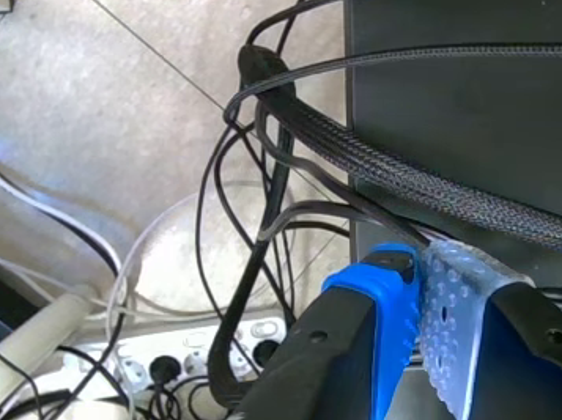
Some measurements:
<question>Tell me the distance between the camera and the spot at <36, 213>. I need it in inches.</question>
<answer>31.7 inches</answer>
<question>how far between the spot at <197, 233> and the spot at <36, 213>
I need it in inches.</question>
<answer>7.7 inches</answer>
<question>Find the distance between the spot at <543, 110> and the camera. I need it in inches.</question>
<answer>10.9 inches</answer>
